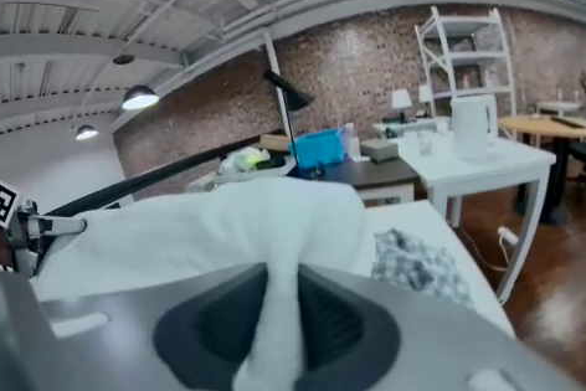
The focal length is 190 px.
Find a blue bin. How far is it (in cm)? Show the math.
Position in the image: (320, 148)
Edges: (297, 152), (341, 145)
Span in pixels = sqrt((341 - 297)^2 + (152 - 145)^2) = 45 px
Actual span: about 24.6 cm
Depth = focal length * actual span / span in pixels = 190 * 24.6 / 45 = 103.9 cm
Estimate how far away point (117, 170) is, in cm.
489.9
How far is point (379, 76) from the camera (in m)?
2.29
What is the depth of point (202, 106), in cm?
342.8
